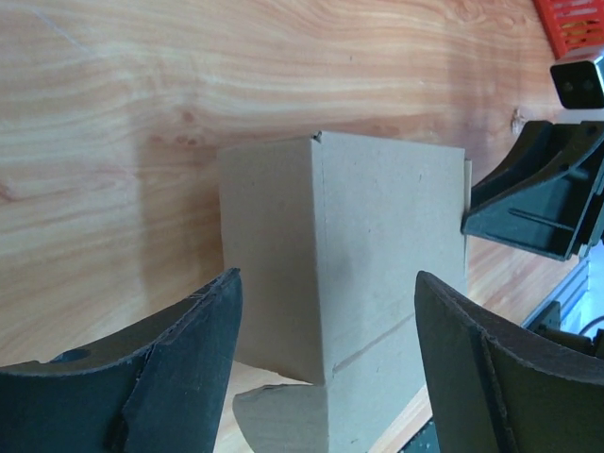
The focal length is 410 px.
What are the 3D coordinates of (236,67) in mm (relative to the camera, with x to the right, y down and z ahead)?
(-33, -80, 208)

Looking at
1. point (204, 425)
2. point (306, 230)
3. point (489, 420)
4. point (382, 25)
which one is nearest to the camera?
point (489, 420)

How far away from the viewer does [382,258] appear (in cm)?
18.0

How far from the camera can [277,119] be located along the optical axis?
227mm

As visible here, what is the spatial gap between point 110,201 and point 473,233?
222mm

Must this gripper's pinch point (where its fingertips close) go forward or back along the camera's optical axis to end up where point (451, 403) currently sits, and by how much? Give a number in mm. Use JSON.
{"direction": "back", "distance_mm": 49}

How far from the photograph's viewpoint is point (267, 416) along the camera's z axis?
16.3 cm

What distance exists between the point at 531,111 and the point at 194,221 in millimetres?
454

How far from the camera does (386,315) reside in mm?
183

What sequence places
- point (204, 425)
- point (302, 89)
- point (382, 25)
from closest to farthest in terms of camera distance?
point (204, 425), point (302, 89), point (382, 25)

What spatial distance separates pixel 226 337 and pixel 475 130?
1.127 ft

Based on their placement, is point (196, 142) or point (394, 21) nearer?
point (196, 142)

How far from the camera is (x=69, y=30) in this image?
0.16 meters

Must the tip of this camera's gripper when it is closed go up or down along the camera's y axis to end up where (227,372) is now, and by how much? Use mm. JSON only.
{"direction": "down", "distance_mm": 27}

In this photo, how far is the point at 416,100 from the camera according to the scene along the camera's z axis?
31.4 cm

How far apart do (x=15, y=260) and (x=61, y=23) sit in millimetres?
89

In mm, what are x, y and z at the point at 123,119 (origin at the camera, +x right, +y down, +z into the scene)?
(-74, -44, 174)

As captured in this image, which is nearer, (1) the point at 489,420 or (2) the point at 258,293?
(1) the point at 489,420

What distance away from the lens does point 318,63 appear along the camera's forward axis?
24.4 cm

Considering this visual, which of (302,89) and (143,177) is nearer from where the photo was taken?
(143,177)

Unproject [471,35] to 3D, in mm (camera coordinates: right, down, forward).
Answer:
(156, -176, 365)

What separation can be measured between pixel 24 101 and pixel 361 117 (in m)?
0.19

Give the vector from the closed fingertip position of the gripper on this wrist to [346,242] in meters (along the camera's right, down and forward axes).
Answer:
(0.008, -0.013, 0.007)

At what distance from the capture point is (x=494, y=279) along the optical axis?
0.44m

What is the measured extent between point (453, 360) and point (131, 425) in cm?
7.3

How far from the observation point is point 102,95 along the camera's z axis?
169 mm

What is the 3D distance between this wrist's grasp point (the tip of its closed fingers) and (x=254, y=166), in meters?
0.05
